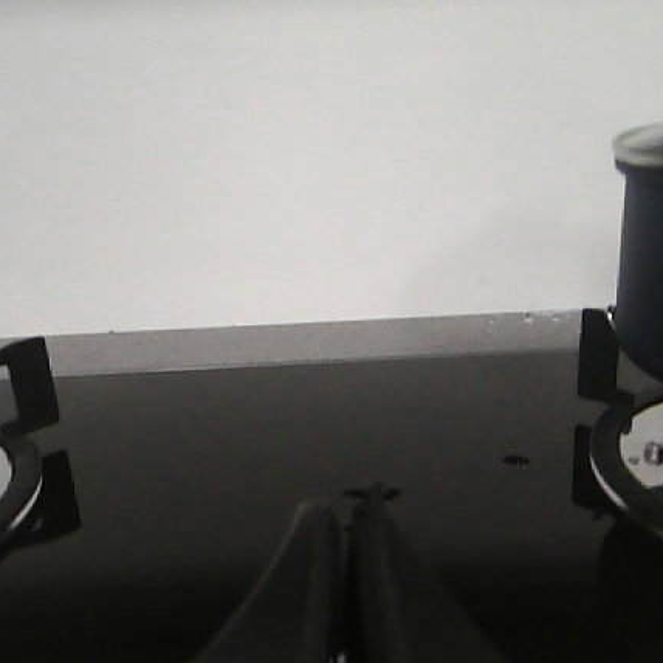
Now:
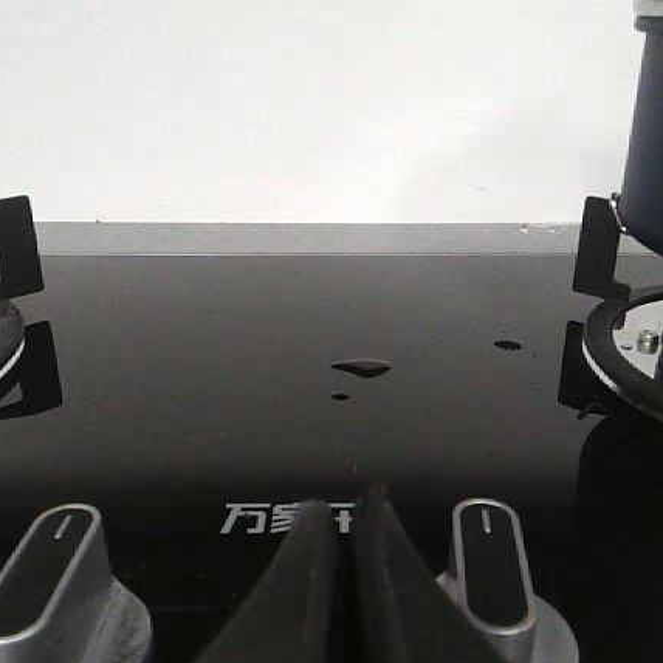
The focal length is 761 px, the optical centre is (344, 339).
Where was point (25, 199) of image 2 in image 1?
[40, 338]
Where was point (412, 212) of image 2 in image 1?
[416, 308]
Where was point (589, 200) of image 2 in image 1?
[586, 311]
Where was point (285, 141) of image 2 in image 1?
[290, 247]
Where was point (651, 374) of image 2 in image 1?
[658, 489]
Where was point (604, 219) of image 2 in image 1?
[603, 331]
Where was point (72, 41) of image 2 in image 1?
[82, 166]
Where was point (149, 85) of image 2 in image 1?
[157, 203]
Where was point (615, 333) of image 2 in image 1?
[622, 442]
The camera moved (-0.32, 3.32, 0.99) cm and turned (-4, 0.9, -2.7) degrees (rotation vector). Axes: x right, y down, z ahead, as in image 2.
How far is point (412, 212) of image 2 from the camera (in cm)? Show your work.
Same point in image 1: (416, 308)
Lens distortion: small
Without the rotation = (416, 308) rotated by (4, -0.9, 2.7) degrees = (407, 258)
Disparity in y = 258 - 212 = 46 px
Pixels from centre = 258 - 339 = -81 px
Depth = (focal length * move down - pixels from centre * move ahead) / disparity = (761 * 3.32 - (-81) * 0.99) / 46 = (2526.52 - (-80.19)) / 46 = 2606.71 / 46 = 56.7 cm
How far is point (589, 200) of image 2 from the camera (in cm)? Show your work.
Same point in image 1: (586, 311)
Lens distortion: small
Without the rotation = (586, 311) rotated by (4, -0.9, 2.7) degrees = (576, 269)
Disparity in y = 269 - 200 = 69 px
Pixels from centre = 269 - 339 = -70 px
Depth = (focal length * move down - pixels from centre * move ahead) / disparity = (761 * 3.32 - (-70) * 0.99) / 69 = (2526.52 - (-69.3)) / 69 = 2595.82 / 69 = 37.6 cm
